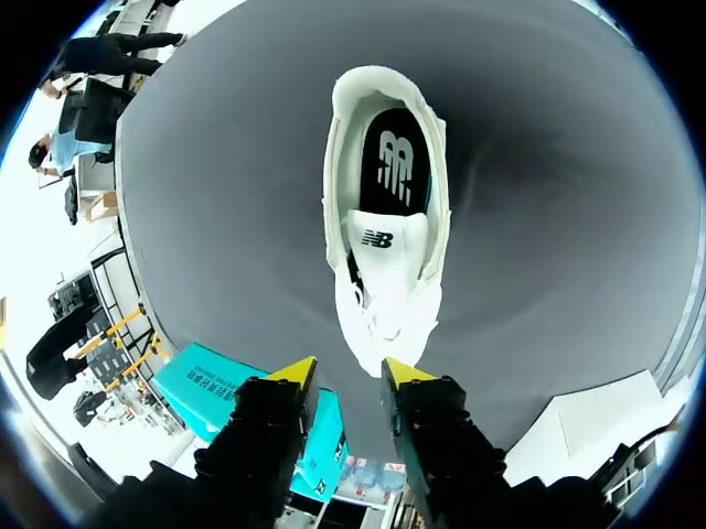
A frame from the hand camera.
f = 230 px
Prompt: Does pixel (156, 212) lie farther from the camera than pixel (469, 285)? True or false?
Response: true

Prompt: Tell me the distance from the viewpoint to pixel (534, 235). In metres, please. Number only.
Response: 0.184

Prompt: Need the farther of pixel (191, 110) and pixel (345, 420) from the camera.
Response: pixel (345, 420)

Prompt: Depth reading at pixel (489, 231)? In metres, please. Number only.
Response: 0.200

Prompt: Say the depth of pixel (166, 386). In metres, please. Number only.
Response: 0.324

Prompt: Tell me the distance between pixel (156, 212) and pixel (489, 231). In metres, please. Number only.
Response: 0.567

